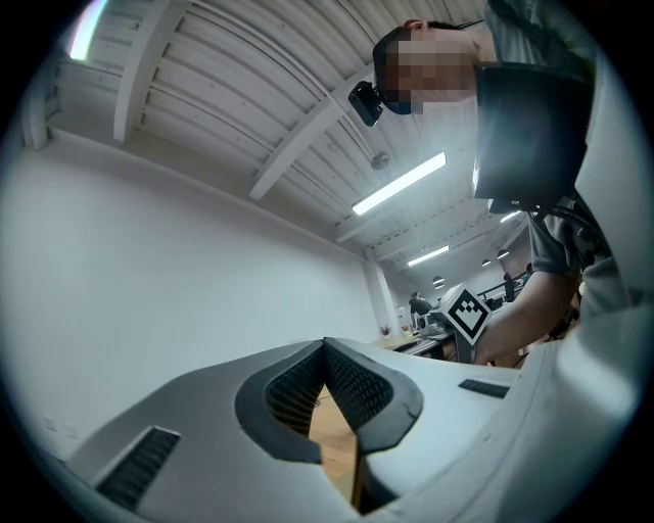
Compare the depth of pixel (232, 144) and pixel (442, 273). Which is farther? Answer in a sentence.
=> That would be pixel (442, 273).
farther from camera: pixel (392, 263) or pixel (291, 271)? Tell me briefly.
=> Pixel (392, 263), by depth.
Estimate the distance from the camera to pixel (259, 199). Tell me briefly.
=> Around 1.54 m.
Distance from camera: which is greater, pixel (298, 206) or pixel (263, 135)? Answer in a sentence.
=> It's pixel (298, 206).
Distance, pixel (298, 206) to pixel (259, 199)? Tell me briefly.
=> Around 0.66 m, point to point.
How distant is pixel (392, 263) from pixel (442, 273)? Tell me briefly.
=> Around 1.70 m.
